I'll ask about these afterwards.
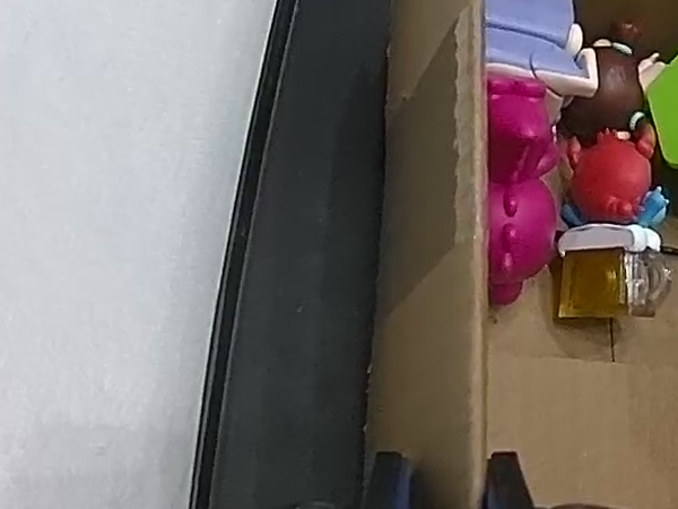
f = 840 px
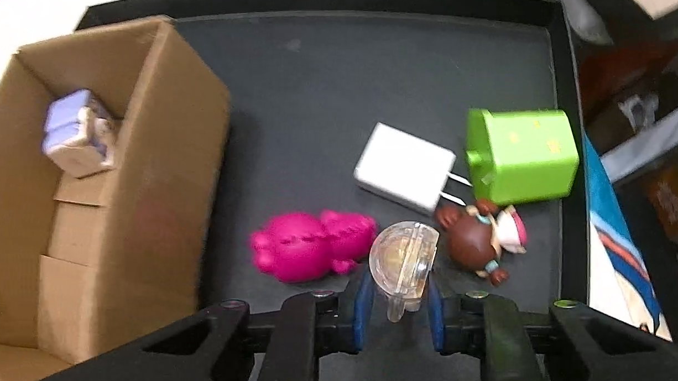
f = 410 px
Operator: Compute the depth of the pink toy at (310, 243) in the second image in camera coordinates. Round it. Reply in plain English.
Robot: 21 cm or so.
